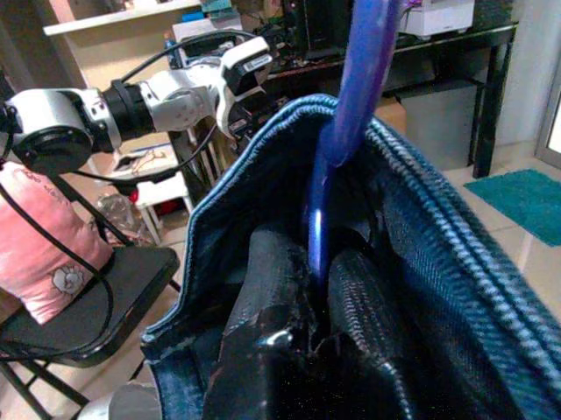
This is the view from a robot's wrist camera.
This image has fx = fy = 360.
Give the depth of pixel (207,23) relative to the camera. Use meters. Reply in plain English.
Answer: From the lens, pixel (207,23) is about 1.433 m away.
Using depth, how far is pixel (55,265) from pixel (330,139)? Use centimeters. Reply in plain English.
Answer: The vector from pixel (55,265) to pixel (330,139) has a length of 99.5 cm.
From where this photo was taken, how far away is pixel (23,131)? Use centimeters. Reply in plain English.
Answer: Pixel (23,131) sits 31.2 cm from the camera.
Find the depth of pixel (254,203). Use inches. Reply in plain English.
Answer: From the lens, pixel (254,203) is about 4.1 in away.
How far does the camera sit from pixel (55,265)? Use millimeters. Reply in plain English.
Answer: From the viewpoint of this photo, pixel (55,265) is 868 mm away.
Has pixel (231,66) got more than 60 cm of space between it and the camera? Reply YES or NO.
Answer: NO
